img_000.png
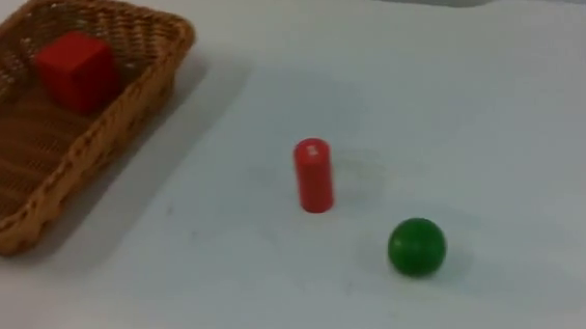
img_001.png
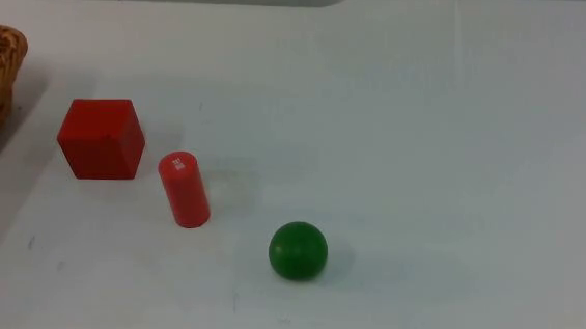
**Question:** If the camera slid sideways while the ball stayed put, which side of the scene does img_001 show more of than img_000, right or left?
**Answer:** Right.

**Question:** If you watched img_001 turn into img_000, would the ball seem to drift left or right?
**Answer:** Right.

